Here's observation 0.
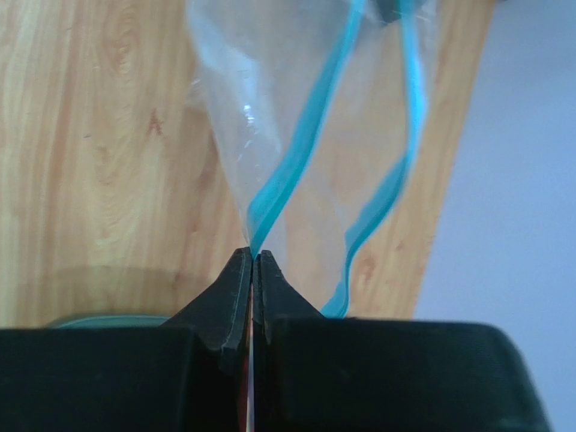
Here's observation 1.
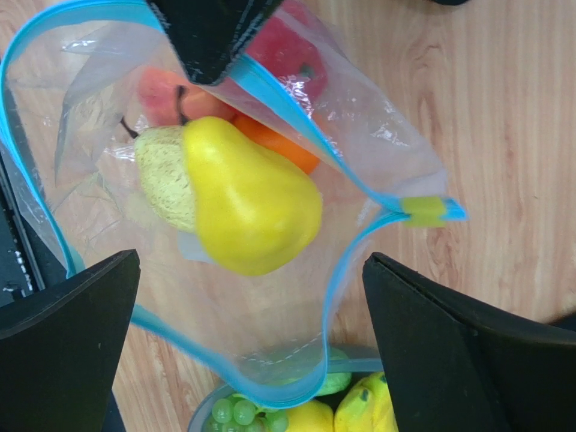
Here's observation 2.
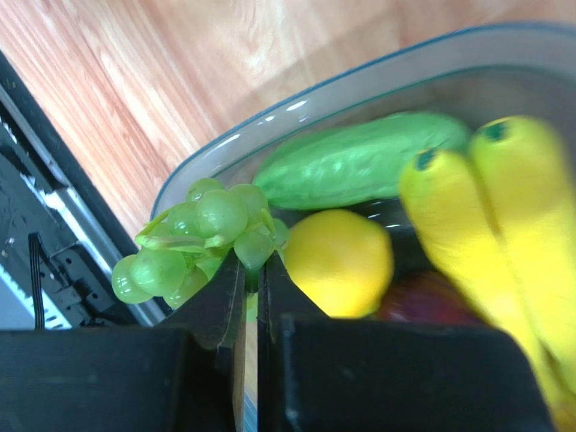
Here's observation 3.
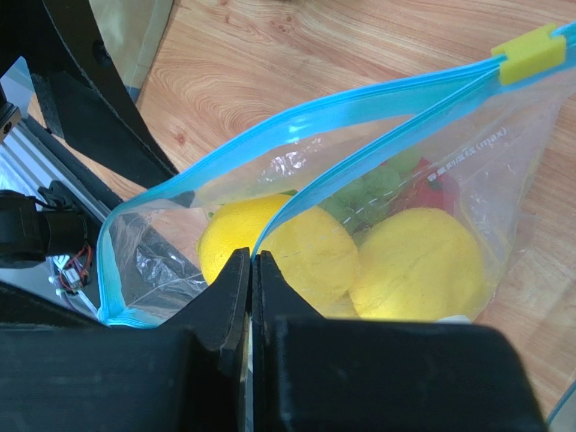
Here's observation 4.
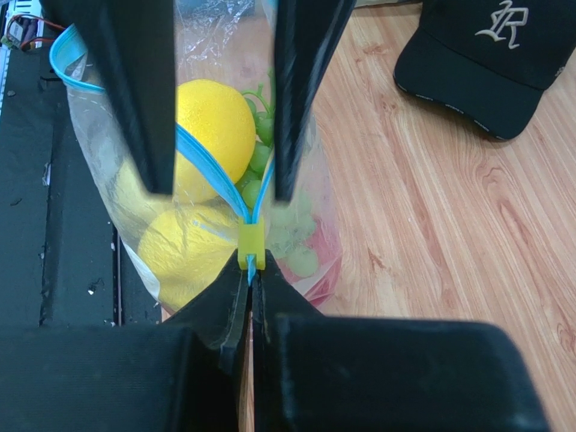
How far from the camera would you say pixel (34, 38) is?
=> 425 mm.
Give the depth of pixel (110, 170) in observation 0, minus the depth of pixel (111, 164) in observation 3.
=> 152 mm.
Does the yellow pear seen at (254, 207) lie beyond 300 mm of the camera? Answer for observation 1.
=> No.
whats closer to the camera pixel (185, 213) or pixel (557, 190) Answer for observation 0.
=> Pixel (185, 213).
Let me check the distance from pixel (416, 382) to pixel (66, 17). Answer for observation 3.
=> 142 mm.
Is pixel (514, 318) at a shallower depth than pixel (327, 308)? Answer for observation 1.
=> Yes.
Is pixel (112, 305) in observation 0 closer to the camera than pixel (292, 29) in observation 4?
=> No.
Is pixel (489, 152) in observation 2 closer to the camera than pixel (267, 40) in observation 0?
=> Yes.
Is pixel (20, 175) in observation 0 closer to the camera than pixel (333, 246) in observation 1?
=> Yes.
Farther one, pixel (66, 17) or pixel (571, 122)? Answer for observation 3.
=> Pixel (571, 122).
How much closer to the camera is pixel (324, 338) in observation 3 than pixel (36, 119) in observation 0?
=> 251 mm.
